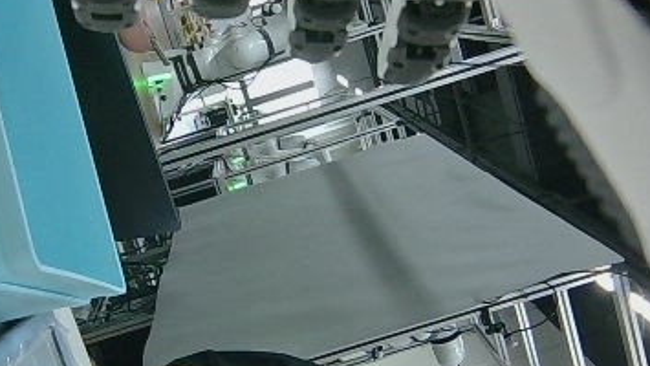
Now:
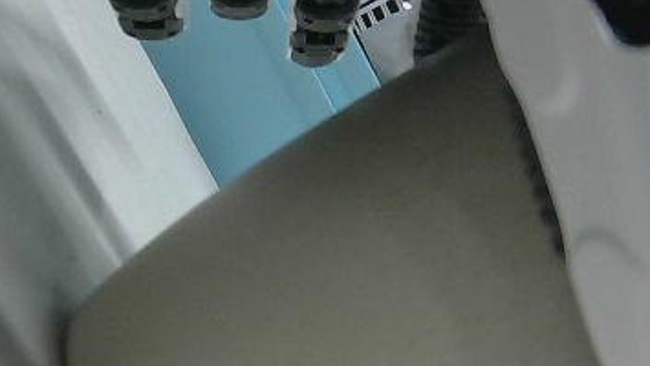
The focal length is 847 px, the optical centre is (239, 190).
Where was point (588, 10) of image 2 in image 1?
moved
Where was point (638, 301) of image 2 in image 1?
moved
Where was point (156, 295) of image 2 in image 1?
out of view
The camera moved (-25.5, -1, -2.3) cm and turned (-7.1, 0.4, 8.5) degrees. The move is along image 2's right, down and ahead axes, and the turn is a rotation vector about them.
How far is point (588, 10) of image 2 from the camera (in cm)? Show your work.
In image 1: it moved, so can't triangulate
Estimated depth ≈ 7.4 cm
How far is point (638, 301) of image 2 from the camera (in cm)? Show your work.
In image 1: it moved, so can't triangulate
Estimated depth ≈ 8.0 cm
